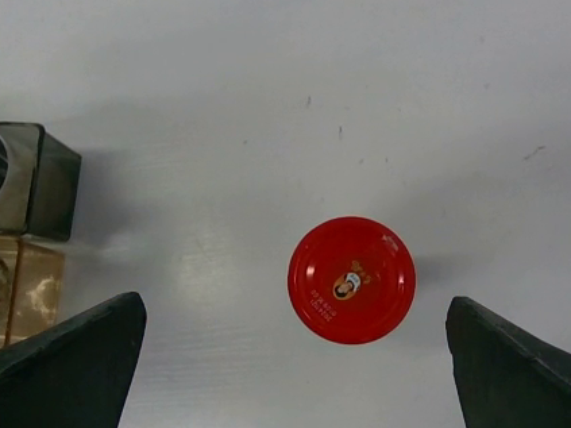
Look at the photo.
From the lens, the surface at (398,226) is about 405 mm away.
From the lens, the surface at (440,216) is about 403 mm away.
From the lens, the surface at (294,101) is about 434 mm away.
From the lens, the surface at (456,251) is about 396 mm away.
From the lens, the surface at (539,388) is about 83 mm away.
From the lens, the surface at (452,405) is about 376 mm away.
